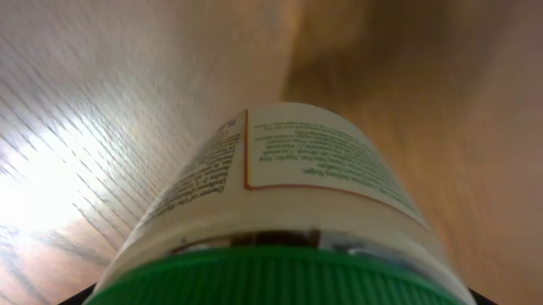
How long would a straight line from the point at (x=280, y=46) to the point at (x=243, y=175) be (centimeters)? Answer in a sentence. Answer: The distance from the point at (x=280, y=46) to the point at (x=243, y=175) is 12.0 cm.
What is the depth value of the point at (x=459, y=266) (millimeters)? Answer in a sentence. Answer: In camera coordinates, the point at (x=459, y=266) has a depth of 284 mm.
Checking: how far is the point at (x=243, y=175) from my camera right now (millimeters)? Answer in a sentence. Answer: The point at (x=243, y=175) appears at a camera distance of 73 mm.
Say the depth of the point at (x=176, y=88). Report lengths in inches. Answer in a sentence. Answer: The point at (x=176, y=88) lies at roughly 6.7 in from the camera.
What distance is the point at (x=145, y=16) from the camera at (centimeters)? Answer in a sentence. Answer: Along the camera's viewing axis, the point at (x=145, y=16) is 15.0 cm out.
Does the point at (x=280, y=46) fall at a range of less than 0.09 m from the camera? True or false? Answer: false
